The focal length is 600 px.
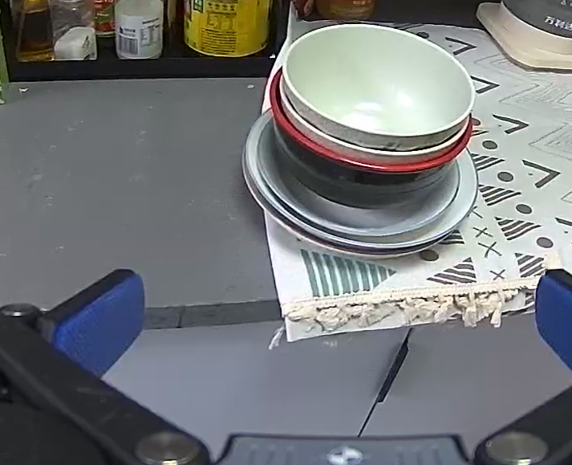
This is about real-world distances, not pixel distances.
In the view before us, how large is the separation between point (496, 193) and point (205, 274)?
287mm

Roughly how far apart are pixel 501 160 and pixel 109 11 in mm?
450

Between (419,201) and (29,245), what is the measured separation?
315 mm

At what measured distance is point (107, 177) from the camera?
51.7 cm

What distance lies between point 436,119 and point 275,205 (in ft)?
0.489

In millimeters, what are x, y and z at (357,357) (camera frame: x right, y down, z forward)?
(68, 124, 574)

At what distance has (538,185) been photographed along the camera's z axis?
56.5 cm

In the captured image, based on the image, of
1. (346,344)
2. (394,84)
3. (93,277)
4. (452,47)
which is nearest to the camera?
(93,277)

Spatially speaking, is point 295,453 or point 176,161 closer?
point 295,453

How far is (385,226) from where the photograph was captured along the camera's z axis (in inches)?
17.65

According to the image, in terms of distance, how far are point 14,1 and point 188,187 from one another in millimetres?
285

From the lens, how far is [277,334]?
18.47 inches

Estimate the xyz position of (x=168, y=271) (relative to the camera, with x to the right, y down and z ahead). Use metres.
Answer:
(-0.091, 0.032, 0.457)

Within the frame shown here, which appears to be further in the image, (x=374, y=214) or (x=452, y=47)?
(x=452, y=47)

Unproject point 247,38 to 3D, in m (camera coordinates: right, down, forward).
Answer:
(-0.043, -0.203, 0.608)

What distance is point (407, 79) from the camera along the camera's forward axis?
490mm

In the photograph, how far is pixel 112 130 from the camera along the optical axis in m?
0.559

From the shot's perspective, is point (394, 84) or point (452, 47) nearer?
point (394, 84)

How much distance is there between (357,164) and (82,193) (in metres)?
0.248

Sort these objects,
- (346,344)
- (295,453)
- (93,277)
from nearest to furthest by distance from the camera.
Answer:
1. (295,453)
2. (93,277)
3. (346,344)

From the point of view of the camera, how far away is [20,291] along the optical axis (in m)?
0.425

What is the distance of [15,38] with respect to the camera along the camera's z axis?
0.584 meters

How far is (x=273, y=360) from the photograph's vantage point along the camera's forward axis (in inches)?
21.44
